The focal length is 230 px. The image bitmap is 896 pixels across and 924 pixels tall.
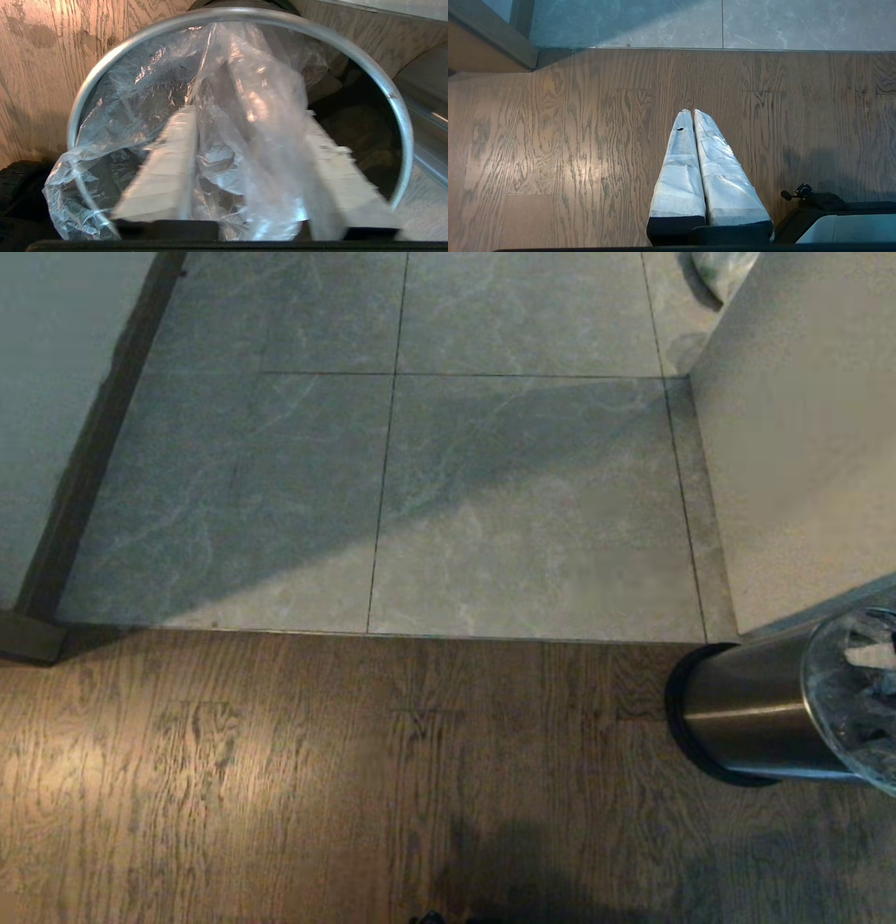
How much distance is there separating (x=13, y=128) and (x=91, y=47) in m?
0.30

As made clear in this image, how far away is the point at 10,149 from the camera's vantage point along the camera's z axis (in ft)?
1.79

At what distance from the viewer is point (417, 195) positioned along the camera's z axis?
53.3 centimetres

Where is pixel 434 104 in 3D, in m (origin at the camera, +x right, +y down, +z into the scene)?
(0.309, -0.034, 0.329)

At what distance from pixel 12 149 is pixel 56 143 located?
0.404 ft

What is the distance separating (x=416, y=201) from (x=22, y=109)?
0.93m

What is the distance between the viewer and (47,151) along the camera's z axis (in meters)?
0.54

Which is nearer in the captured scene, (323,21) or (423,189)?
(323,21)

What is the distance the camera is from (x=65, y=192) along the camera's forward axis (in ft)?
0.40

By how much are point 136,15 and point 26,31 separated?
20.9 cm

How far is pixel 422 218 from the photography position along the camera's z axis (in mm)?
561

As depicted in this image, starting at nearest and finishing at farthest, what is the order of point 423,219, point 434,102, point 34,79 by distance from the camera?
point 434,102 → point 34,79 → point 423,219

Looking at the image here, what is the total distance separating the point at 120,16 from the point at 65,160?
13.64 inches

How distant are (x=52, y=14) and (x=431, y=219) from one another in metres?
0.93

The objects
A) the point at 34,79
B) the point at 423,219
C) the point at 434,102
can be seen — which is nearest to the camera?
the point at 434,102

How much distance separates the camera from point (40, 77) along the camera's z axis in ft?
1.46

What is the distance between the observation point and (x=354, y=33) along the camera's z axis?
1.205 feet

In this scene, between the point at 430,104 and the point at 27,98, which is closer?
the point at 430,104

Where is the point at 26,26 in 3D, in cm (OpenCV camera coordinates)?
(-35.3, -17.8, 39.9)

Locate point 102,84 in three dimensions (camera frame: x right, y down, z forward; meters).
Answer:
(-0.064, -0.023, 0.118)

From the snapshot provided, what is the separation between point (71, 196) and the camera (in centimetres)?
12.3

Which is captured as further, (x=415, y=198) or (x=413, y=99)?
(x=415, y=198)

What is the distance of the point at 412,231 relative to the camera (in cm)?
59.0
